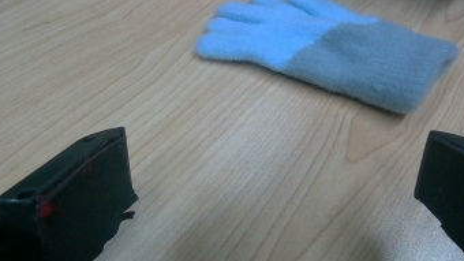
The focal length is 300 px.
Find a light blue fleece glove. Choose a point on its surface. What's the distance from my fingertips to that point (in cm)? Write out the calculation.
Where the fingertips would meet: at (270, 149), depth ≈ 11.4 cm
Light blue fleece glove: at (343, 51), depth ≈ 15.2 cm
Forward = object depth - fingertip depth = 15.2 - 11.4 = 3.8 cm
Right of the fingertips ≈ 4.1 cm
Down from the fingertips ≈ -4.8 cm
Total distance = √(forward² + right² + down²) = √(3.8² + 4.1² + (-4.8)²) = 7.4 cm
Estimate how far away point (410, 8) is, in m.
0.196
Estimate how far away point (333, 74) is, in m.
0.146
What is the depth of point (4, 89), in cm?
16.8
